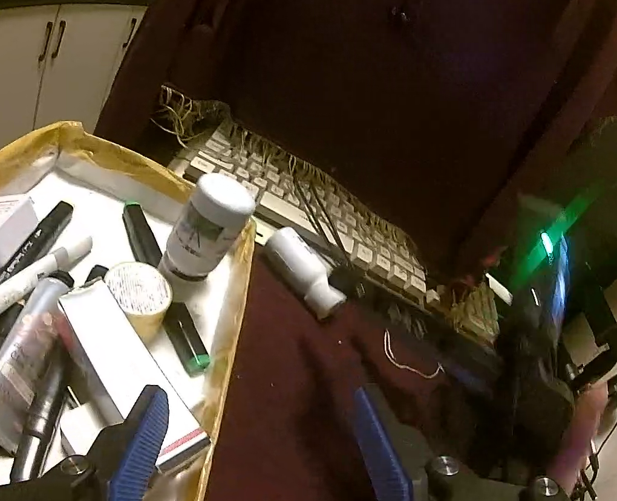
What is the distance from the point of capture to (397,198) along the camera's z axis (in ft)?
1.376

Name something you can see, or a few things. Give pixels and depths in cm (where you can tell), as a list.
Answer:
- white jar (208, 226): 20.2 cm
- hanging maroon cloth (377, 69): 35.0 cm
- small white bottle (303, 270): 32.2 cm
- tape roll (139, 291): 19.3 cm
- gold-rimmed white tray (238, 311)

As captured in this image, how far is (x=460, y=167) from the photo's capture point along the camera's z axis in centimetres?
37.6

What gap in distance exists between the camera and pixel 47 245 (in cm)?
20.7

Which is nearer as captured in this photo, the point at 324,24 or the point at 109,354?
the point at 109,354

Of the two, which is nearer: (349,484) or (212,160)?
(349,484)

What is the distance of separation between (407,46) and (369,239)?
0.715ft

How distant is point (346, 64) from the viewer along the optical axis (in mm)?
350

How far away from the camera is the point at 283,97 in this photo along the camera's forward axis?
1.214 ft

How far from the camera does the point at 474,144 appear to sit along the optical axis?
14.17 inches

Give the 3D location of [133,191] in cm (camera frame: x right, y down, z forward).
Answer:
(-14.5, -5.3, 28.7)

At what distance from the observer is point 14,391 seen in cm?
12.2

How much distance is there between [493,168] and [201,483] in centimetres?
38.7

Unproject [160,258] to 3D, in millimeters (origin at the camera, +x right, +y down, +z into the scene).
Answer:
(-106, 4, 253)

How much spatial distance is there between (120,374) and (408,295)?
0.331m

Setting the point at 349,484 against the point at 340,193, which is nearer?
the point at 349,484

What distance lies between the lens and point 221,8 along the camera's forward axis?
0.975 ft

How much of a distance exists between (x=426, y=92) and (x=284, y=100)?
0.150 metres
